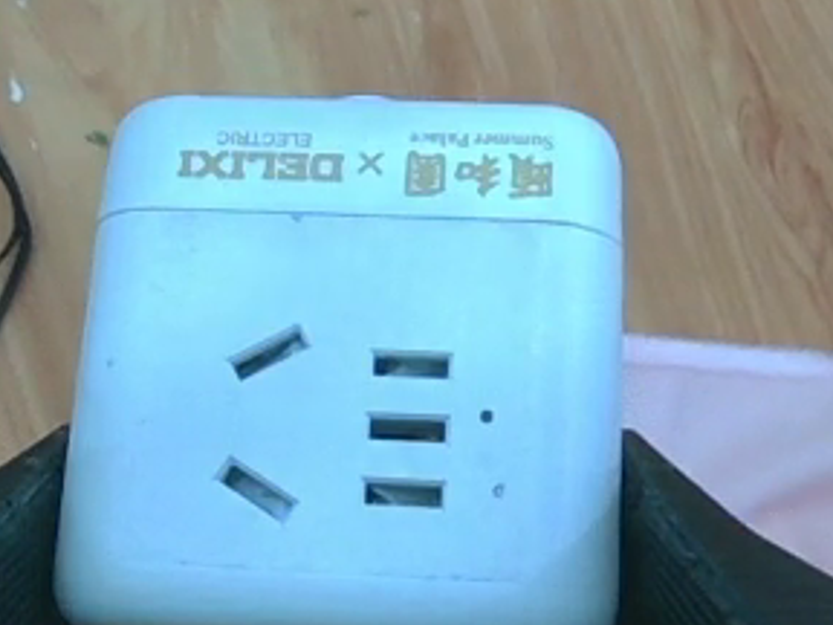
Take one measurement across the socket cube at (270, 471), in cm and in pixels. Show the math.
True size: about 5.4 cm
Edges: (67, 466), (620, 482)
Size in pixels = sqrt((620 - 67)^2 + (482 - 466)^2) = 553 px
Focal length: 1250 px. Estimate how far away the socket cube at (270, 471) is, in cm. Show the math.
Depth = focal length * true size / size in pixels = 1250 * 5.4 / 553 = 12.2 cm
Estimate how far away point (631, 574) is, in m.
0.123
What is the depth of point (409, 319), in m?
0.122
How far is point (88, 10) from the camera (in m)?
0.349
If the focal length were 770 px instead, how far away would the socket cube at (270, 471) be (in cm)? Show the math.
Depth = focal length * true size / size in pixels = 770 * 5.4 / 553 = 7.5 cm
